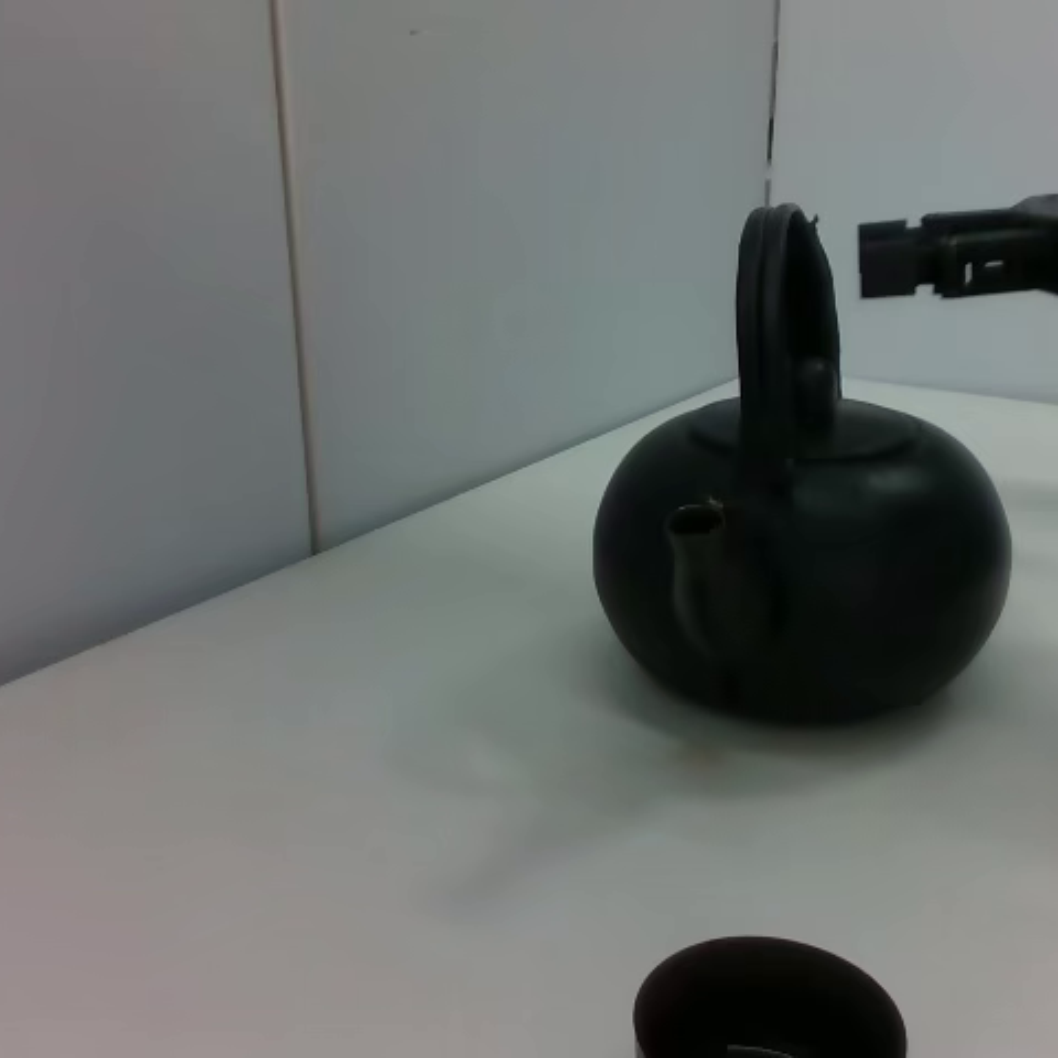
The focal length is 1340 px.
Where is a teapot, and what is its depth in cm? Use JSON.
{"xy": [801, 545], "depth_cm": 38.8}
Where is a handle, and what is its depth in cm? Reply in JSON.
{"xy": [785, 314], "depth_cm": 39.7}
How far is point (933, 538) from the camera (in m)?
0.398
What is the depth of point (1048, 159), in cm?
74.6
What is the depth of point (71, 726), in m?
0.435
